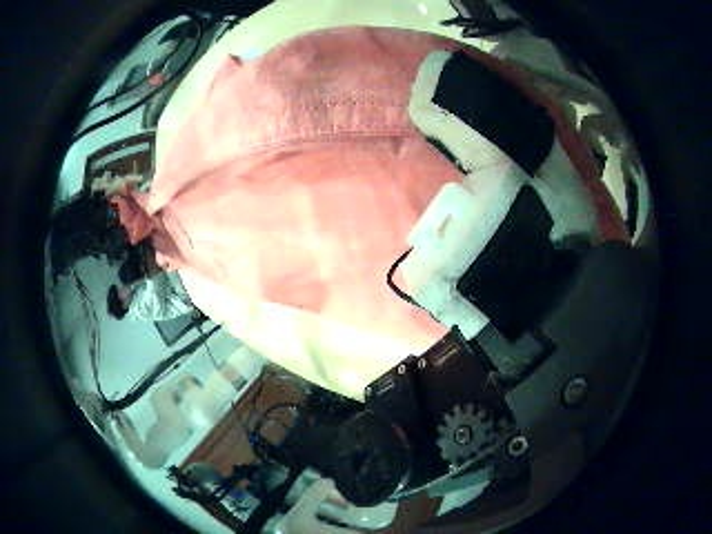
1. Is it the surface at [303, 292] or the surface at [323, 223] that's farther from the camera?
the surface at [303, 292]
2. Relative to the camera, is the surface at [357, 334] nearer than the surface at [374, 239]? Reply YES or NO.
NO
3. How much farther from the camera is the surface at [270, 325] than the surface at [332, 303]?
around 0.088 meters
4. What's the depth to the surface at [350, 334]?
around 0.209 meters
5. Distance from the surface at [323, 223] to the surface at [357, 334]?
around 0.142 meters
